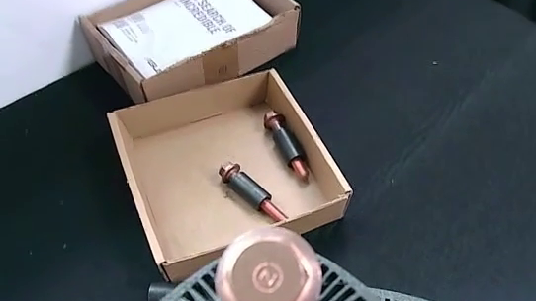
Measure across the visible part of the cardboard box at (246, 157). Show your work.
Actual span ≈ 15.2 cm
Endpoints: (134, 201), (315, 131)
Apparent span = sqrt((315 - 134)^2 + (201 - 131)^2) = 194 px
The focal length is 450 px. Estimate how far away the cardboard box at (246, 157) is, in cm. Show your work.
Depth = focal length * actual span / apparent span = 450 * 15.2 / 194 = 35.3 cm
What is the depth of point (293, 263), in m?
0.10
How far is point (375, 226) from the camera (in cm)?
37.7
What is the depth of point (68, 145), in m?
0.39
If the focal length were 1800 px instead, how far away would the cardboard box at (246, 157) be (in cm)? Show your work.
Depth = focal length * actual span / apparent span = 1800 * 15.2 / 194 = 141.0 cm
